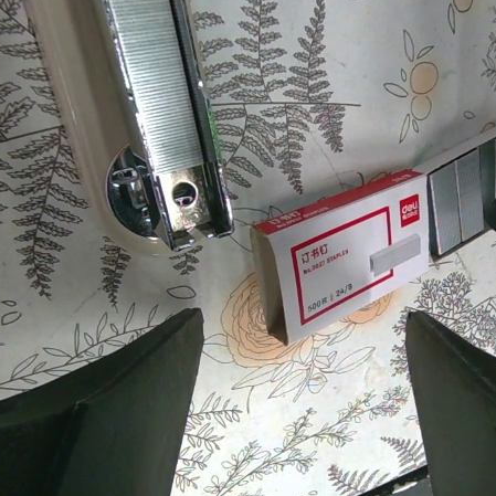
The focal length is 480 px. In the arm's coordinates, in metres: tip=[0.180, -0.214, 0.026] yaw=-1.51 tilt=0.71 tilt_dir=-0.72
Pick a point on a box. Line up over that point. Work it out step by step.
Box: at (343, 248)
Spot straight below the gripper: (304, 317)
Error right in the picture: about 0.016 m
Error up in the picture: about 0.019 m
Picture right, in the arm's axes = (cos(yaw), sin(yaw)) = (cos(-1.51), sin(-1.51)) = (0.061, -0.998)
Picture up, in the arm's axes = (-sin(yaw), cos(yaw)) = (0.998, 0.061)
Move = error right * picture right + error up * picture up = 0.016 * (0.061, -0.998) + 0.019 * (0.998, 0.061) = (0.020, -0.015) m
New position = tip + move = (0.180, -0.214) + (0.020, -0.015) = (0.200, -0.229) m
Length of the move = sqrt(0.020^2 + (-0.015)^2) = 0.025 m
Lined up before the move (within 0.02 m)? 0.025 >= 0.02, so no
